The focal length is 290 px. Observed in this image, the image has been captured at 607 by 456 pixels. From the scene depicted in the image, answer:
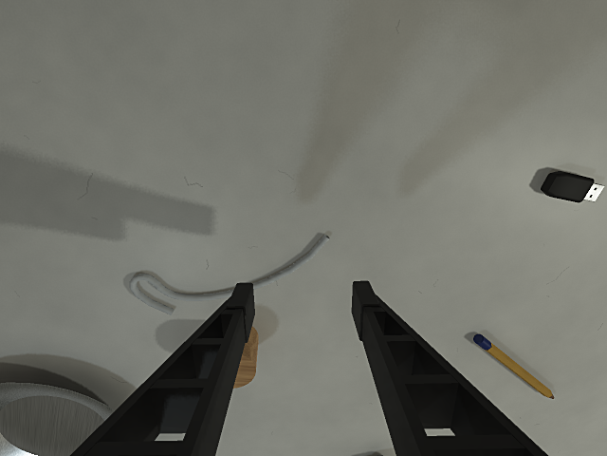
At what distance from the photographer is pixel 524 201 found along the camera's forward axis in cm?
20.7

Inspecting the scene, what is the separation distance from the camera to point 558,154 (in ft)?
0.636

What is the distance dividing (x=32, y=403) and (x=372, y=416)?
1.004 feet

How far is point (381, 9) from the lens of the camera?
0.153 metres

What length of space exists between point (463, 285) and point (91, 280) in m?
0.281

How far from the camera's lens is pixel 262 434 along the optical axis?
292 millimetres

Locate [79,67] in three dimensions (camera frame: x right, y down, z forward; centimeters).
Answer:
(-11.8, -8.4, 15.2)

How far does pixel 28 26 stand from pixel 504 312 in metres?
0.370

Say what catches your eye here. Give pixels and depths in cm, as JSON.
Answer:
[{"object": "USB stick", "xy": [571, 187], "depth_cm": 19.5}, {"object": "plate", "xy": [45, 419], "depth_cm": 25.2}, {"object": "pencil", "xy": [512, 365], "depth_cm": 26.6}]

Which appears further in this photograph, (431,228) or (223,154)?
(431,228)

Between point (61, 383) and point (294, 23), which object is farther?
point (61, 383)

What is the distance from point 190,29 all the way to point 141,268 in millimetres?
152

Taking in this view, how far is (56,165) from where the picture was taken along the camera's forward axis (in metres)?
0.171

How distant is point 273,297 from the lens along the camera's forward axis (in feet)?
0.733

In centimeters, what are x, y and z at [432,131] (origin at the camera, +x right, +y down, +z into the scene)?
(8.1, -6.0, 18.1)

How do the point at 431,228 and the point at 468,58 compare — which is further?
the point at 431,228

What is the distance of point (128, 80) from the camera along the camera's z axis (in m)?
0.156

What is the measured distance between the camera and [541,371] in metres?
0.287
